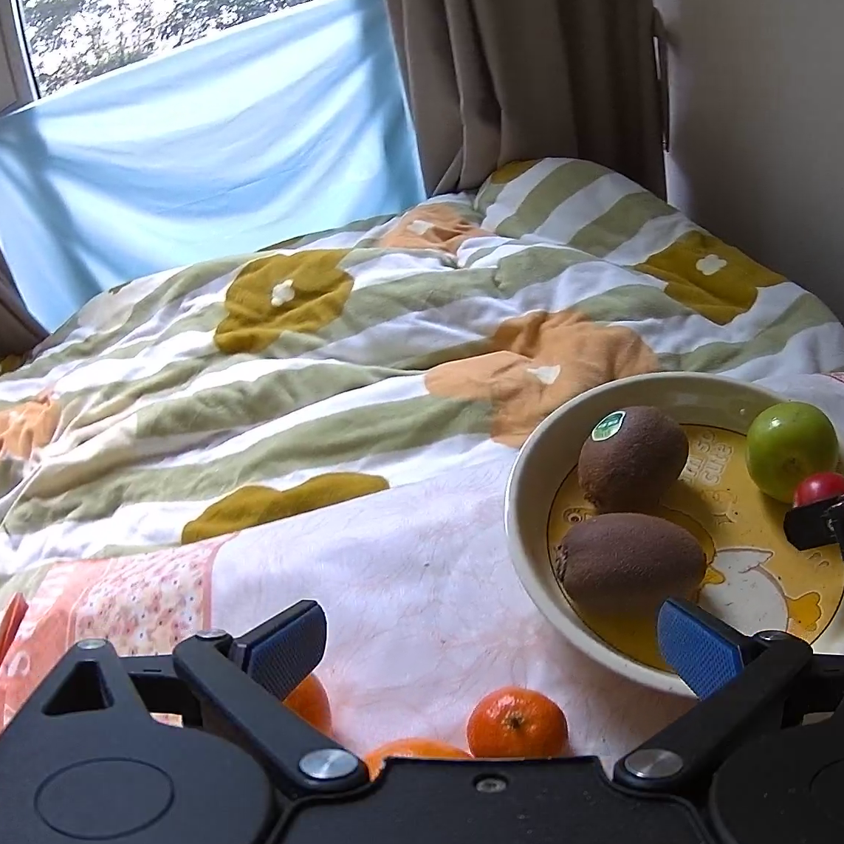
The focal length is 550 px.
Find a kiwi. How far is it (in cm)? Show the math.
Position in the image: (633, 458)
Endpoints: (595, 509), (665, 412)
Size in the image = √((665 - 595)² + (509 - 412)²) = 120 px
Physical size ≈ 6.2 cm
Distance from the camera = focal length · physical size / size in the image = 550 · 6.2 / 120 = 28.4 cm
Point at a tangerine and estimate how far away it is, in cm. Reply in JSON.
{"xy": [517, 724], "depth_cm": 19.3}
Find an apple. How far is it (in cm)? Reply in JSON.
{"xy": [792, 449], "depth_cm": 24.9}
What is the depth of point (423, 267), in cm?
79.2
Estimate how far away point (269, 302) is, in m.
0.827
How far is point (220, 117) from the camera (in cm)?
100.9
